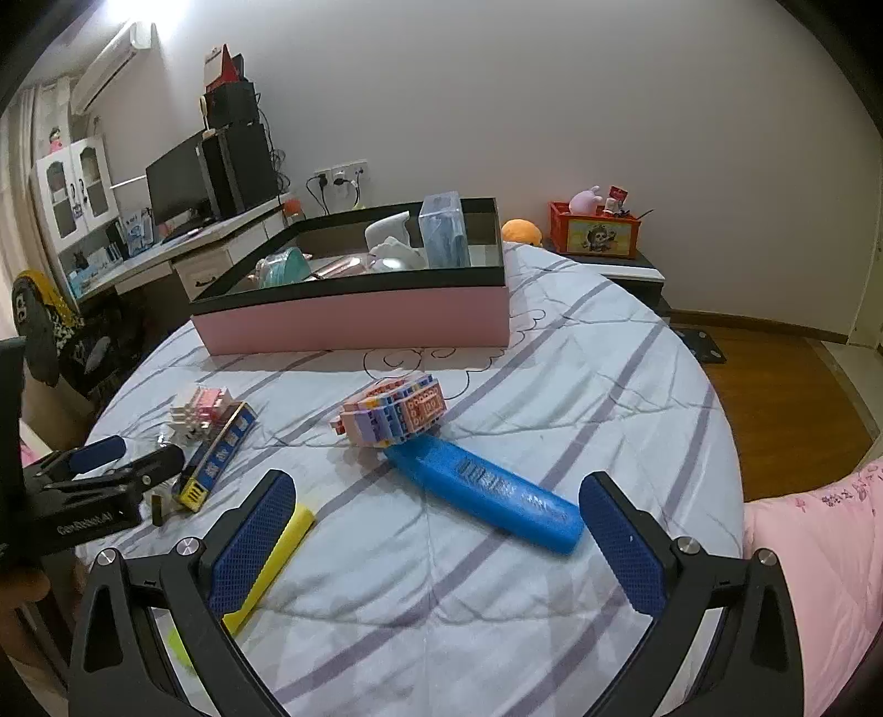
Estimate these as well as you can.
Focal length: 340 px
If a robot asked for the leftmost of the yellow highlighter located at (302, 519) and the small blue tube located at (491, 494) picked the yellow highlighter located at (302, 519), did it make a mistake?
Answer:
no
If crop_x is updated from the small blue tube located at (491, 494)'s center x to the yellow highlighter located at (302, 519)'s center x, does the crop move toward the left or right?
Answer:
left
